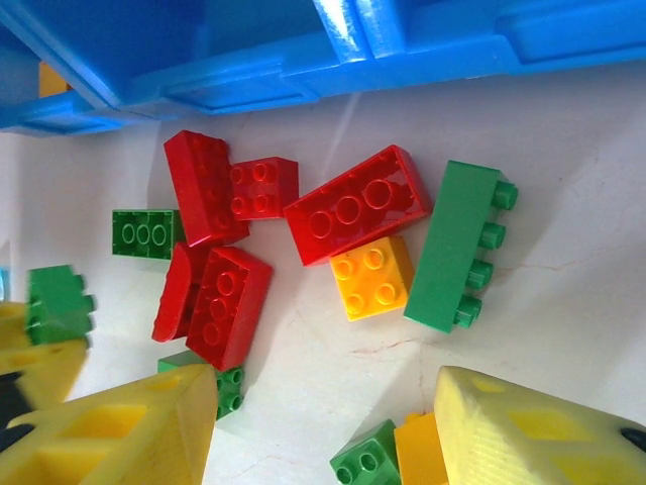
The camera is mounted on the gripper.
Determine the axial distance between the fingertips and the orange-yellow brick at (420, 459). 37 mm
Determine the axial distance between the fingertips and the yellow lego at (373, 273). 83 mm
From the wrist camera, does the orange-yellow brick at (420, 459) show up left or right of the gripper? Right
How far does the yellow lego at (373, 273) sit to either side of the jaws? Right by 21 mm
In the wrist camera's image, what's the vertical gap between the orange-yellow brick at (420, 459) and the gripper's pointing direction? Down by 81 mm
